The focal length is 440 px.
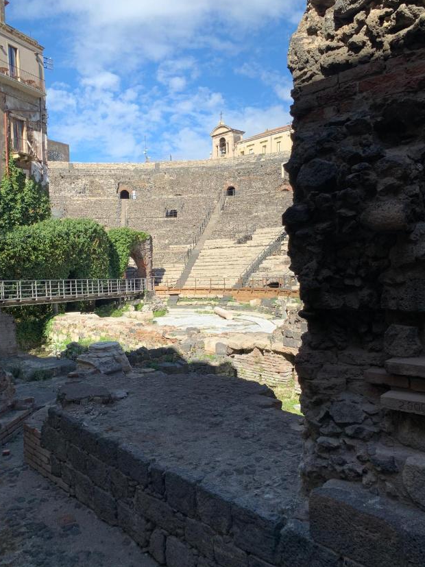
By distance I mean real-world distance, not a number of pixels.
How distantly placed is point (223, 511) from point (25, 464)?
3.29 metres

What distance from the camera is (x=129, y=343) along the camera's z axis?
13.4 meters

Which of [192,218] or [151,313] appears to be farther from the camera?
[192,218]

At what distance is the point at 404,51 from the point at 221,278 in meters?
24.7

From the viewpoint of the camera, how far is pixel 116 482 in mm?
3803

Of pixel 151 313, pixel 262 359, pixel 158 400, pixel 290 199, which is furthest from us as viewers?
pixel 290 199

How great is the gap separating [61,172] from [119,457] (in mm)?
36310

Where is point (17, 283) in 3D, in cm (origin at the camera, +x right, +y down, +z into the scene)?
(-749, 0, 1670)

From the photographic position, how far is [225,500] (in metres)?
2.91

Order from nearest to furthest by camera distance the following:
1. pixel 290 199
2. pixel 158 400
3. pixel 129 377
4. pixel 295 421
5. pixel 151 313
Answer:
1. pixel 295 421
2. pixel 158 400
3. pixel 129 377
4. pixel 151 313
5. pixel 290 199

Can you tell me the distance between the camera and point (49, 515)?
409 centimetres

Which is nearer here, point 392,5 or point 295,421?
point 392,5

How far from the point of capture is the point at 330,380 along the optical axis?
109 inches

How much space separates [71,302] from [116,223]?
1582 cm

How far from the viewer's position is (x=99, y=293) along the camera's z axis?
21.1 m

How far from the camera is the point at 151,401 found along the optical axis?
532 cm

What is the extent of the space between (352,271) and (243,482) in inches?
67.3

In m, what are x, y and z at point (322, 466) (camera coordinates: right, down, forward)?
(0.67, 1.12, 2.69)

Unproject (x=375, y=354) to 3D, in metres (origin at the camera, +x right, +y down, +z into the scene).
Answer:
(0.98, 0.43, 2.64)

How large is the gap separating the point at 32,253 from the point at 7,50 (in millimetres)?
15169

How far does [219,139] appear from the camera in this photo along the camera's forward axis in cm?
5615

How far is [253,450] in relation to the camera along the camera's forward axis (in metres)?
3.74

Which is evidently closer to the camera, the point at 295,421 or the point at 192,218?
the point at 295,421
